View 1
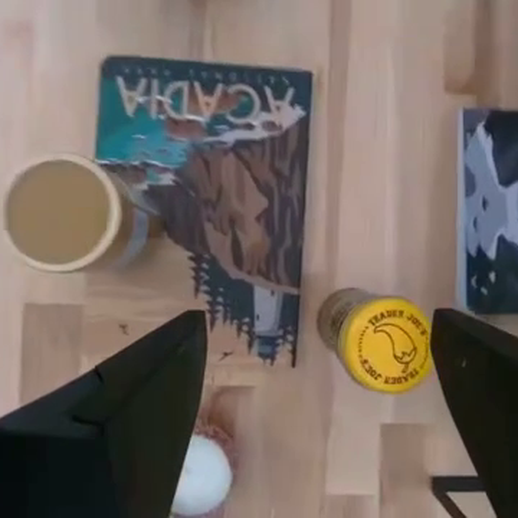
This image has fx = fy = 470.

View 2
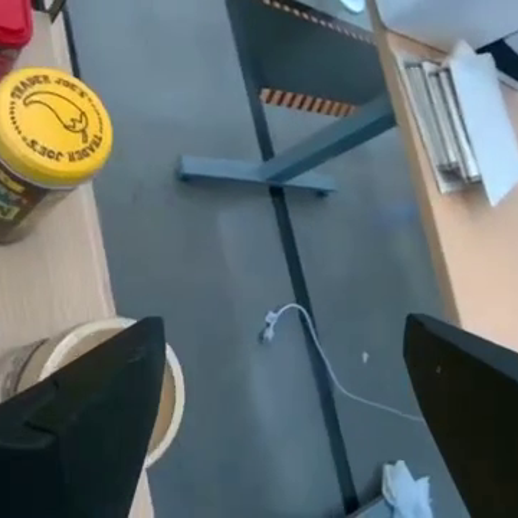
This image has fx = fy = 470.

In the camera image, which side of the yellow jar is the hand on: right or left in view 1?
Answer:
left
